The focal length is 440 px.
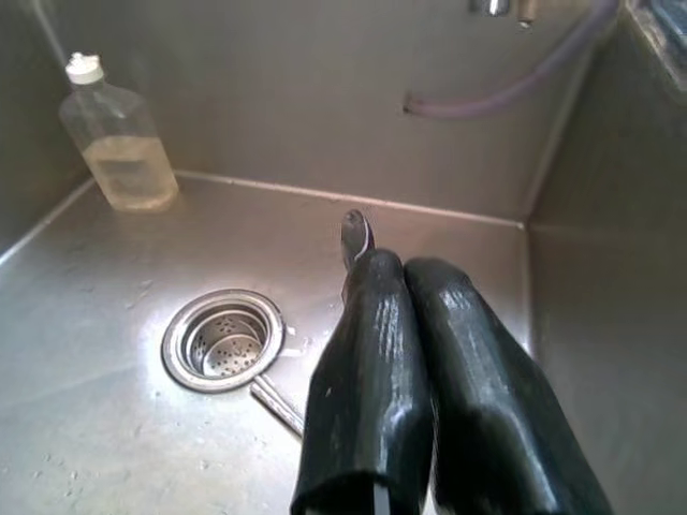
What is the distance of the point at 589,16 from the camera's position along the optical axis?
1.020 feet

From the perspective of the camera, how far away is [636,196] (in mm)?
250

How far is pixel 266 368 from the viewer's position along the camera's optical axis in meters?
0.355

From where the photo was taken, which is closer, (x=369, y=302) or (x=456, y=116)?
(x=369, y=302)

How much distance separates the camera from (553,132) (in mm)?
377

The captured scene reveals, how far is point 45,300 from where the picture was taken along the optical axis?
15.40 inches

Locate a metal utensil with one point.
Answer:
[352, 233]

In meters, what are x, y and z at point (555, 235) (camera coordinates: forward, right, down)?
(0.379, 0.188, -0.017)

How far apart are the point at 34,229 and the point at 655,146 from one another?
0.543 meters

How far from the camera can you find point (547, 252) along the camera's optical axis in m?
0.393

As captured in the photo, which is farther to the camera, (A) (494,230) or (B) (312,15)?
(A) (494,230)

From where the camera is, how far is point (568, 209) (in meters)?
0.354

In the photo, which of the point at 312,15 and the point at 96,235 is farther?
the point at 96,235

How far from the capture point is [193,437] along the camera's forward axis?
31.0 cm

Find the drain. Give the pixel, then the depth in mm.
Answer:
(223, 339), 381 mm

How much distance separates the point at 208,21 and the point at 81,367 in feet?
1.087

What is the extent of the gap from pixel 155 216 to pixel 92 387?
0.642ft

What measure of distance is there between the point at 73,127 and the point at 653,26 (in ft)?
1.564

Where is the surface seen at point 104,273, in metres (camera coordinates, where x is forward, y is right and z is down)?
(0.413, -0.230, 0.018)
